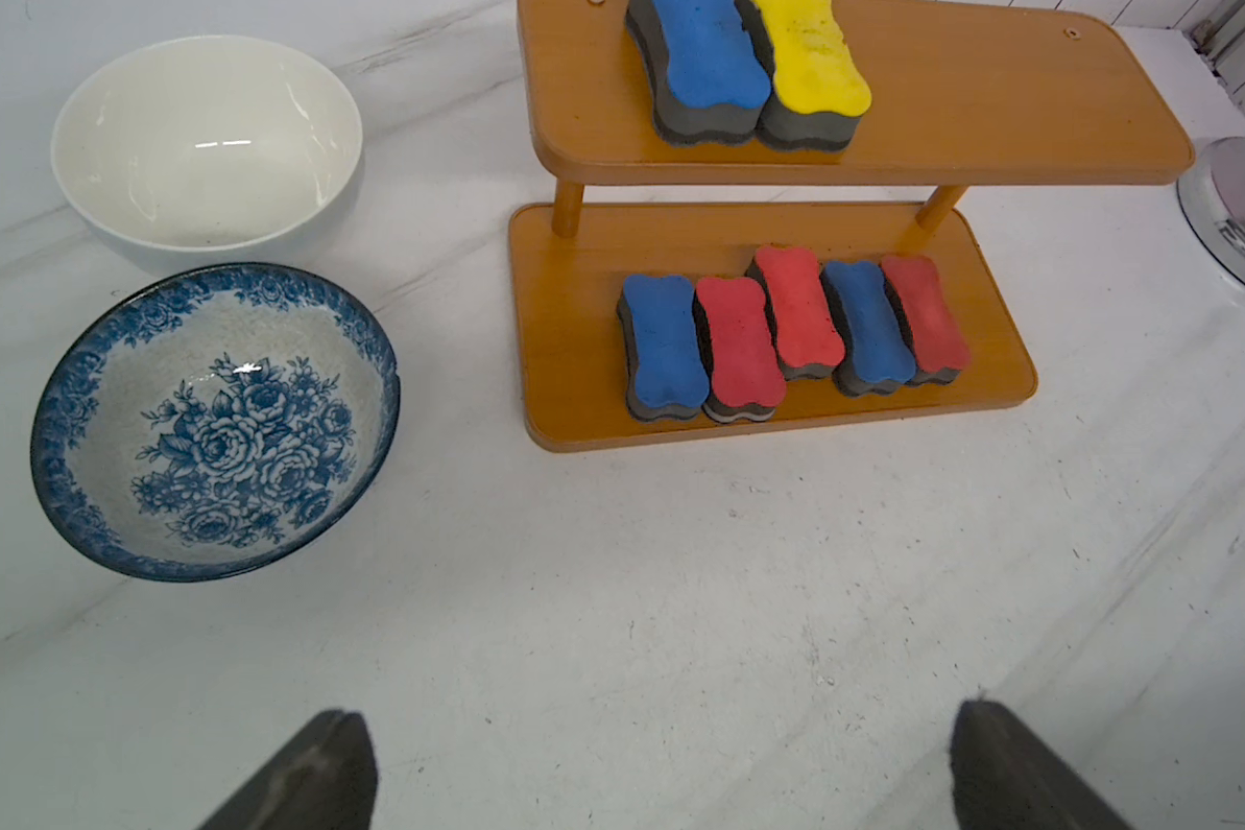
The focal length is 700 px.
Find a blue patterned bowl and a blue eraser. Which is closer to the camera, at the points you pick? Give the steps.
Blue patterned bowl: at (220, 403), depth: about 29.8 cm
Blue eraser: at (881, 364), depth: about 36.0 cm
Comparison: 29.8 < 36.0
Closer: blue patterned bowl
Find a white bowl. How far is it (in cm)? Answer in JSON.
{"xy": [206, 142], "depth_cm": 34.3}
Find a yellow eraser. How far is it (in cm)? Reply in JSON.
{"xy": [818, 81], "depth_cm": 24.8}
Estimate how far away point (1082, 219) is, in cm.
49.8
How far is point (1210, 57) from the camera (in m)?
0.708
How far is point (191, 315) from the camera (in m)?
0.284
